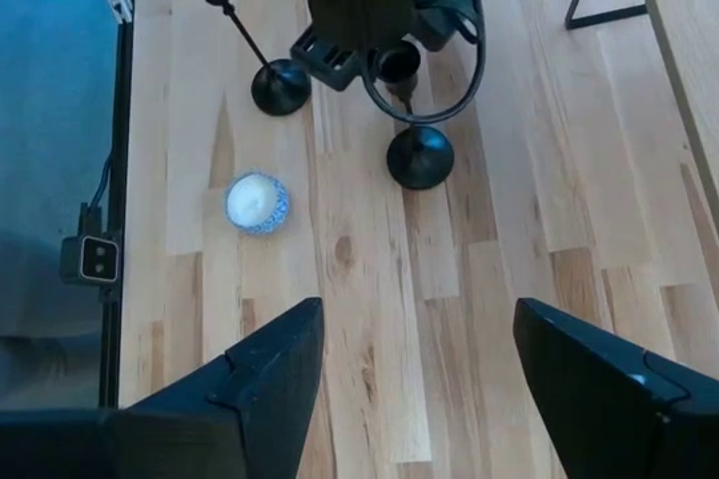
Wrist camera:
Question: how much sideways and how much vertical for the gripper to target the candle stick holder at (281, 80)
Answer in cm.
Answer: Left by 12.7 cm; up by 5.6 cm

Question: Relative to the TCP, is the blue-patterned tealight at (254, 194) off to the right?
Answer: No

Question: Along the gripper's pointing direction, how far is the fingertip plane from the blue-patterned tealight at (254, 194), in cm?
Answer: ~33.0 cm

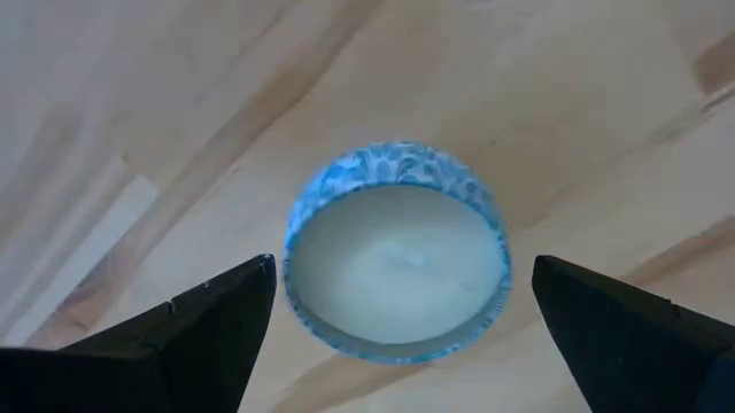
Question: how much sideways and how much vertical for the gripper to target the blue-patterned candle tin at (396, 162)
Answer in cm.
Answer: Left by 0.4 cm; up by 3.5 cm

